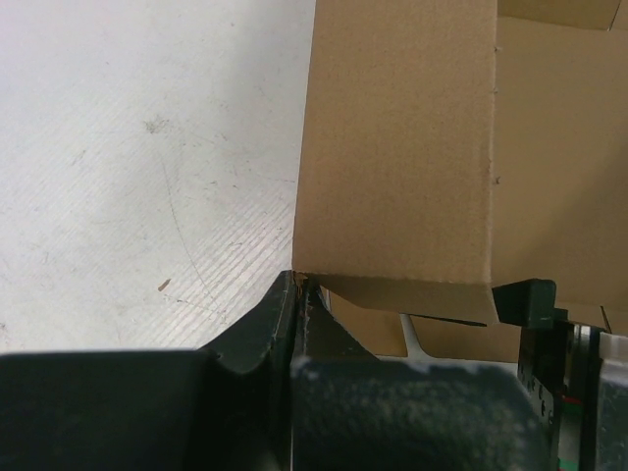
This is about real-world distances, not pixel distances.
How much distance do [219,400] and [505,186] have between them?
30.7 cm

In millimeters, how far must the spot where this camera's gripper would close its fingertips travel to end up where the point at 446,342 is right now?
193

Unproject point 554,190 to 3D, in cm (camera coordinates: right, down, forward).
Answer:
(18.8, -3.8, 29.6)

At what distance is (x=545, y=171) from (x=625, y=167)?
6.0 centimetres

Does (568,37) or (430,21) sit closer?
(430,21)

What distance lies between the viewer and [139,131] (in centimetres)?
30.9

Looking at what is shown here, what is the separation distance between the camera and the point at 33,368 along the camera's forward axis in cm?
3.3

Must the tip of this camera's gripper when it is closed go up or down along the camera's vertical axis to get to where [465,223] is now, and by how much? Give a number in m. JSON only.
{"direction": "up", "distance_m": 0.021}

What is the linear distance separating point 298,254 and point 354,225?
19 mm

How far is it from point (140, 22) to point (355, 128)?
29.1cm

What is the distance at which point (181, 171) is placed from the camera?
1.015 feet

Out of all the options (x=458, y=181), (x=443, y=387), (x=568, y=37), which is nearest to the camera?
(x=443, y=387)

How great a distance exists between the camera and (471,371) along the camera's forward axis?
0.107 feet

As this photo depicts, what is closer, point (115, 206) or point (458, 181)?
point (458, 181)

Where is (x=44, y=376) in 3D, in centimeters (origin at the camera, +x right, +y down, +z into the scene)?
(-2.3, 1.2, 3.2)

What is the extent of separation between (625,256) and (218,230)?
1.025ft

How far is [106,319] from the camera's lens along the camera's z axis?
29.7cm

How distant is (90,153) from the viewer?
0.305 meters

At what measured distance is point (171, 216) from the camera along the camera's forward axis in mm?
306

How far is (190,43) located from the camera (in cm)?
31.7

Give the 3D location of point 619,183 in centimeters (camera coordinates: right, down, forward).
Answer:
(23.6, -4.3, 29.3)

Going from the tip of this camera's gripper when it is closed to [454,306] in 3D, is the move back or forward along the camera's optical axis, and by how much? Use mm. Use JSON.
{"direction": "back", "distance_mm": 29}

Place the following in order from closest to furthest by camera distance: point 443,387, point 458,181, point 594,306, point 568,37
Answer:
point 443,387 → point 458,181 → point 594,306 → point 568,37

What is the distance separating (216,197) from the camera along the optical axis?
12.22 inches

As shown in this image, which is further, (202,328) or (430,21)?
(202,328)

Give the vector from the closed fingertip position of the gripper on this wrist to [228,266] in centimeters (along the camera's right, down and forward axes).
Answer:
(-6.2, 0.4, 15.8)

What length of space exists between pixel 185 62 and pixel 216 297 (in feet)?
0.638
